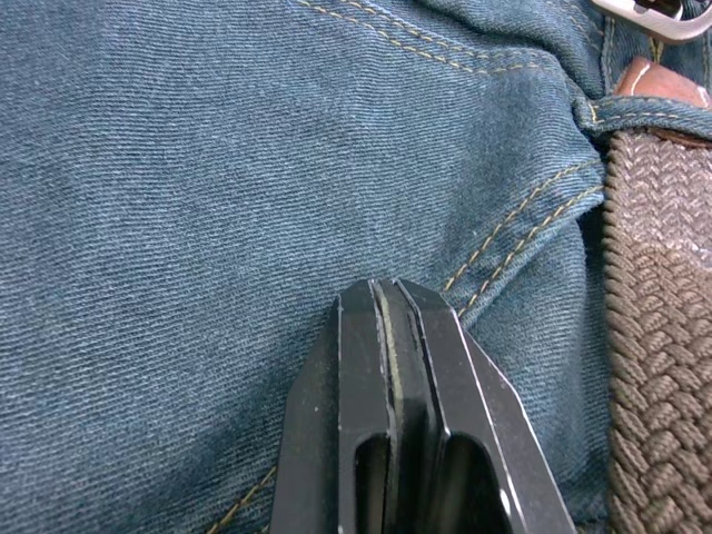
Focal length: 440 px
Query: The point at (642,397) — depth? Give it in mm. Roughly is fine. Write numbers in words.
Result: eighty-one millimetres
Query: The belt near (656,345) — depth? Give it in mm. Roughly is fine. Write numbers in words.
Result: eighty-seven millimetres
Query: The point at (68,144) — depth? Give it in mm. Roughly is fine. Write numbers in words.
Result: eighty-eight millimetres
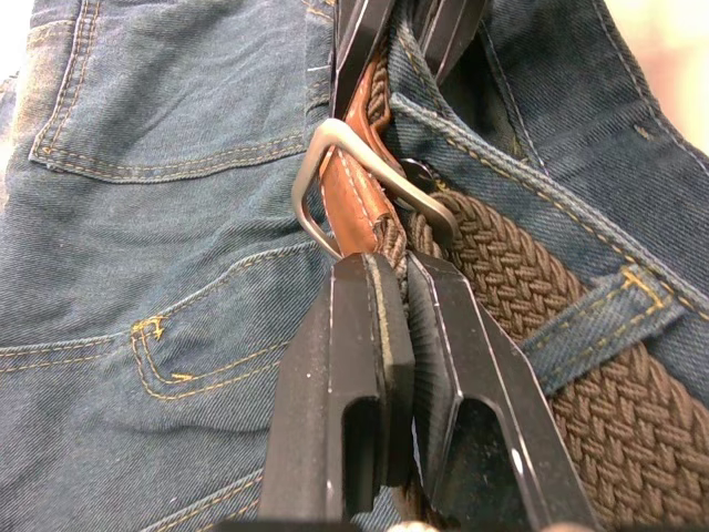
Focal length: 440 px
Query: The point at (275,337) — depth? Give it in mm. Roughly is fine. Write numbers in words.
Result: one hundred fifty-six millimetres
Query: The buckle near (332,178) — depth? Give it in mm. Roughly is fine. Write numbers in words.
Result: one hundred six millimetres
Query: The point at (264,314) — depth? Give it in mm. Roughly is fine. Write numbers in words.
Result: one hundred sixty-one millimetres
